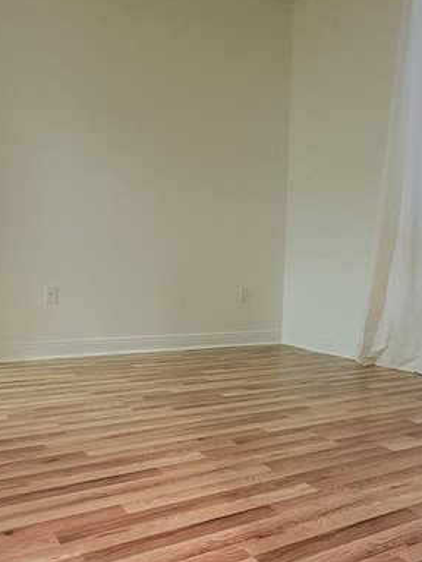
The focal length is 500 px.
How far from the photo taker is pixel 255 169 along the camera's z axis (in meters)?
3.96

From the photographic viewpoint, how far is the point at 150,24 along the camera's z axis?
3.57 meters

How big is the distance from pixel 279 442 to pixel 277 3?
3.46 m

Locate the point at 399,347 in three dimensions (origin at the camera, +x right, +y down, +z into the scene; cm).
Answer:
(114, 42, 297)

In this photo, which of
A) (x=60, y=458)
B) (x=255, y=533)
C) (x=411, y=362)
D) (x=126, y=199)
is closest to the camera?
(x=255, y=533)

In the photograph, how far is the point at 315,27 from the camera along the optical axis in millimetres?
3864

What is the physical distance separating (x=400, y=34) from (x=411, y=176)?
82cm

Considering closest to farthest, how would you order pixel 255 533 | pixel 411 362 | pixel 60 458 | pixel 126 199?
1. pixel 255 533
2. pixel 60 458
3. pixel 411 362
4. pixel 126 199

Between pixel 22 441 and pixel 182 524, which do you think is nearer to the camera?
pixel 182 524

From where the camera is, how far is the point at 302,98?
396cm

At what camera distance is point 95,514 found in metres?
1.18

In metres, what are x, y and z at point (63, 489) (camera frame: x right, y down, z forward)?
(-0.40, 0.57, 1.31)

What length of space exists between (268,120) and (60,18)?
1.55 m

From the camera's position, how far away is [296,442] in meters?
1.69

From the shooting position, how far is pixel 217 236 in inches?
150

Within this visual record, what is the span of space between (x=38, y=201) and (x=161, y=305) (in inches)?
41.0

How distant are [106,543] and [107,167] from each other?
276cm

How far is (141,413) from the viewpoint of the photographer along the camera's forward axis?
2.04 meters

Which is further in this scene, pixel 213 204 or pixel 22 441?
pixel 213 204

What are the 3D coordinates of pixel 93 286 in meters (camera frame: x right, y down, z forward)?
(-0.78, 0.07, 3.39)

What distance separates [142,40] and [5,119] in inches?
41.6

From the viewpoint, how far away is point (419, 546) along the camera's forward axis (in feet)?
3.37

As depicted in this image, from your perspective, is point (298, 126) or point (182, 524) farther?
point (298, 126)
